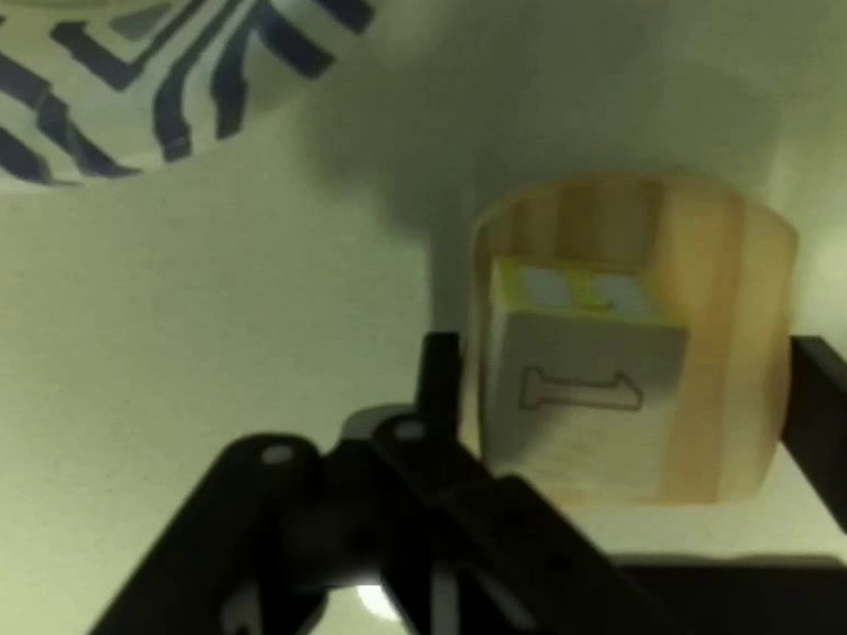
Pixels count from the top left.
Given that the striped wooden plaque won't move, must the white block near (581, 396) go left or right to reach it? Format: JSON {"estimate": "right"}
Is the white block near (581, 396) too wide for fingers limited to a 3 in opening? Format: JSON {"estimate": false}
